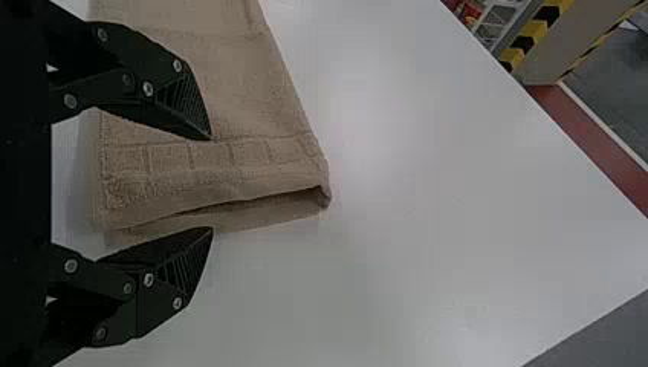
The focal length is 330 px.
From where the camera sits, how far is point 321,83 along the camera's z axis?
36.5 centimetres

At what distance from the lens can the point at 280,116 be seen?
304 millimetres

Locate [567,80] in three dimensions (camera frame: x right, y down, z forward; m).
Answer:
(2.065, -0.882, 2.843)

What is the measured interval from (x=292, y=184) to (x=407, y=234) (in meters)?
0.106

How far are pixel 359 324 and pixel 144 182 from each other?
17.5 cm

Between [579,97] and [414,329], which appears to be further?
[579,97]

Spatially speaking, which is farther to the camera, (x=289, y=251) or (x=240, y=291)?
(x=289, y=251)

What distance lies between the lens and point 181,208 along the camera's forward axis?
22.8 cm

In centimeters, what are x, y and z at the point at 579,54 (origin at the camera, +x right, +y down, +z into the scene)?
(183.4, -93.5, 240.1)

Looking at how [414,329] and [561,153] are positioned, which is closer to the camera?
[414,329]

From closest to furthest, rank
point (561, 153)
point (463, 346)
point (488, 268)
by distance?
point (463, 346) < point (488, 268) < point (561, 153)

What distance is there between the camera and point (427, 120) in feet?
1.268

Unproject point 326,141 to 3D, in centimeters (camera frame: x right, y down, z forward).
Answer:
(-0.3, -3.9, 31.6)

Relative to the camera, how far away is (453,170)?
0.347 metres

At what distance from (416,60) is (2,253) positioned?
18.44 inches

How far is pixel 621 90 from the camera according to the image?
3097mm

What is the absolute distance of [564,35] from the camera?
85.22 inches

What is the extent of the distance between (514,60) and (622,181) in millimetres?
1031

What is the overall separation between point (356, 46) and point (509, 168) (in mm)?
243

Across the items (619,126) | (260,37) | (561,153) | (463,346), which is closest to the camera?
(463,346)

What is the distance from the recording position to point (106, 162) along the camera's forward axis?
22.6 cm

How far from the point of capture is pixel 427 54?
482 millimetres

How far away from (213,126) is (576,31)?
2698mm
